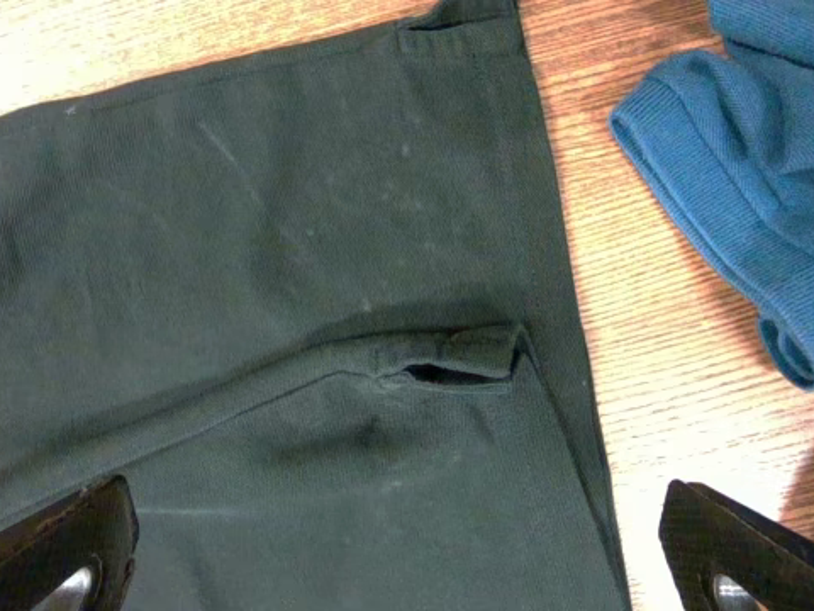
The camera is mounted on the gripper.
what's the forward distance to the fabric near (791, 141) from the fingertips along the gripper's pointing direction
113mm
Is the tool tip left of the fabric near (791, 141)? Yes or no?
yes
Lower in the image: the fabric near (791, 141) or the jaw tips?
the jaw tips
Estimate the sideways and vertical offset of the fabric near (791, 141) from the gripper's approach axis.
right 123mm, up 45mm
